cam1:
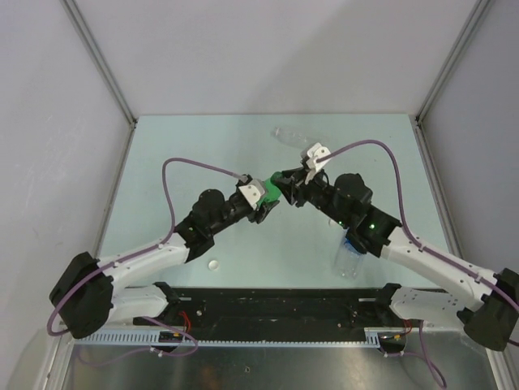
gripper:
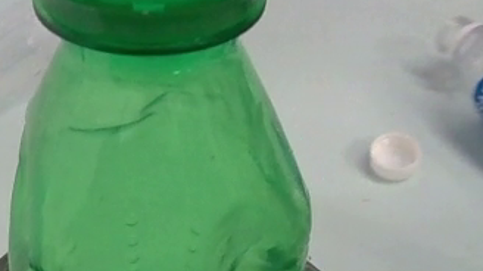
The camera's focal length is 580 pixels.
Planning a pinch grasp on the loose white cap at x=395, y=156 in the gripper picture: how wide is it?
The estimated width of the loose white cap at x=395, y=156 in the gripper picture is 3.3 cm.
